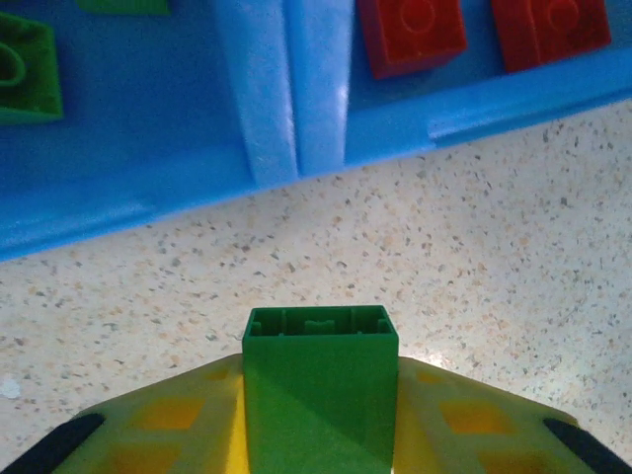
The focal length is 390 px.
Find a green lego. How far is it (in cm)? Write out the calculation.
Position in the image: (30, 76)
Opposite edges: (31, 21), (31, 122)
Size in the image = 122 - 21 = 101 px
True size ≈ 3.3 cm
Distance = focal length · true size / size in the image = 390 · 3.3 / 101 = 12.7 cm
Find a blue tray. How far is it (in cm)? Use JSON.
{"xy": [218, 101], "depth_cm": 15.1}
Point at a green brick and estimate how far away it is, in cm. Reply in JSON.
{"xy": [321, 364], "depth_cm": 8.1}
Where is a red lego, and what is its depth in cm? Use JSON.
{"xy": [540, 32], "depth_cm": 14.7}
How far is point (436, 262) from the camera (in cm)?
17.4
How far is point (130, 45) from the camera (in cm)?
14.7
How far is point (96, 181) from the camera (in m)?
0.102
